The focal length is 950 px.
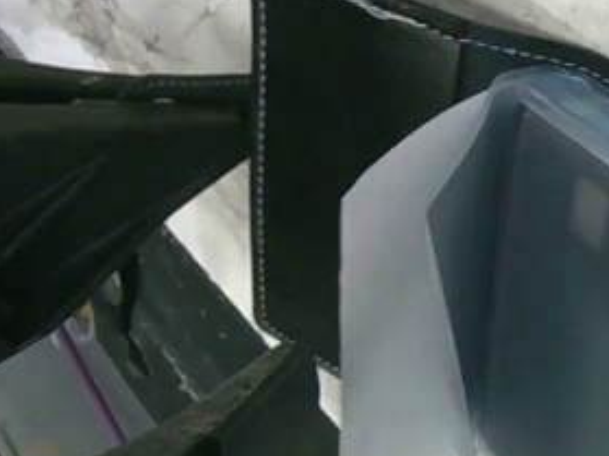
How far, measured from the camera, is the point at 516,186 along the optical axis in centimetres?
17.2

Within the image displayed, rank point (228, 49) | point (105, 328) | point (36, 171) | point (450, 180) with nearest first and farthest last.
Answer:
1. point (450, 180)
2. point (36, 171)
3. point (228, 49)
4. point (105, 328)

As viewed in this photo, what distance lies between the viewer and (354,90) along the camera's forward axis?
20.4 cm

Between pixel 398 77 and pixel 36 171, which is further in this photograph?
pixel 36 171

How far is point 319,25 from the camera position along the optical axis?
0.203 m

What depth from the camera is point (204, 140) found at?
0.246 metres

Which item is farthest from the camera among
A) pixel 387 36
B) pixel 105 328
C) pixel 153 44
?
pixel 105 328

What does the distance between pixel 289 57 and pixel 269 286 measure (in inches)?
2.70

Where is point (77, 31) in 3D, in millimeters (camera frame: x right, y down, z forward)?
(-86, -78, 409)

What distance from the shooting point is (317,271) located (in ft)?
0.783

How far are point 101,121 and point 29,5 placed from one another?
0.782 ft

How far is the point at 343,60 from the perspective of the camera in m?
0.202

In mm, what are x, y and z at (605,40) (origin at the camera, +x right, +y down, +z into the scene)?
(54, -35, 166)

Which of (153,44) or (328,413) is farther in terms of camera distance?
(153,44)

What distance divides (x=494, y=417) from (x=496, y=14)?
0.277 feet

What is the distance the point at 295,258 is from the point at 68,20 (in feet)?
0.697

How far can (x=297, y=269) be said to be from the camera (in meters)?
0.245

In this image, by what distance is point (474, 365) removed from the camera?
0.630 ft

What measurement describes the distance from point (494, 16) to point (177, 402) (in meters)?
0.289

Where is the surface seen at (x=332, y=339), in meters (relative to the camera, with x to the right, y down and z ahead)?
(0.008, 0.028, 0.246)

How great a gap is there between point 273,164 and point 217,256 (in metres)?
0.127

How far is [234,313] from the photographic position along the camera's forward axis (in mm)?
361

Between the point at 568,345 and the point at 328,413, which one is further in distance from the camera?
the point at 328,413
